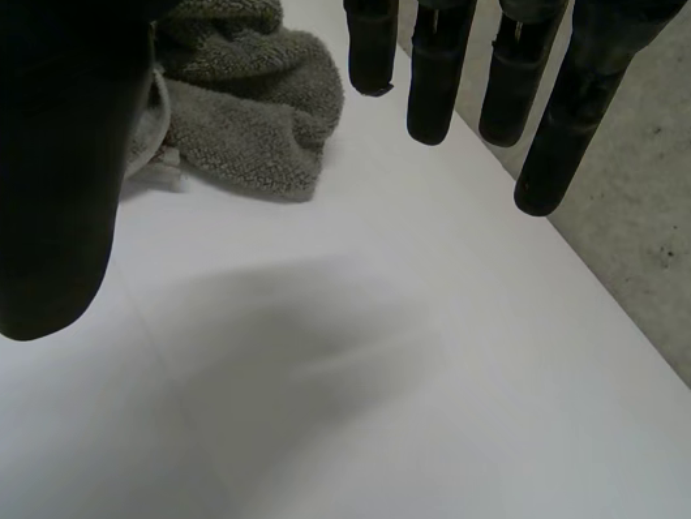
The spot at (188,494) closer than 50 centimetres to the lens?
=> yes
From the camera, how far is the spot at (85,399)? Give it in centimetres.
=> Close to 28.4 centimetres.
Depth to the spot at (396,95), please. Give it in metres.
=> 0.607 metres.
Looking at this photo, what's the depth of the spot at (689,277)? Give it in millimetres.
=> That's 545 millimetres.
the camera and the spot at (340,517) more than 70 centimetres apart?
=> no
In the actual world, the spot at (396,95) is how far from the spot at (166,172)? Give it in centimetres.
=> Straight line: 32.5 centimetres.
